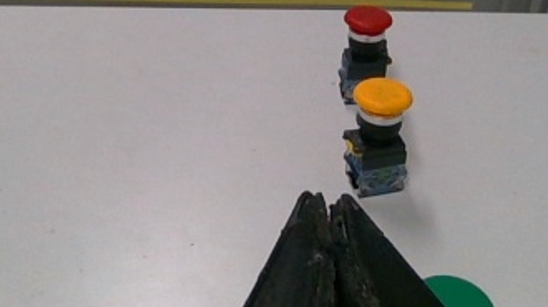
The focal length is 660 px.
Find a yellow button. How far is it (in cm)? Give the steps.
Pixel: (379, 97)
Opposite edges: (354, 97), (412, 97)
Apparent span = 412 - 354 = 58 px
Actual span ≈ 3.6 cm
Distance from the camera = focal length · actual span / apparent span = 660 · 3.6 / 58 = 41.0 cm
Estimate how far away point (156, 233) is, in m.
0.42
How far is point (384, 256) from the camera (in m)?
0.08
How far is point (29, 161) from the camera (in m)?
0.48
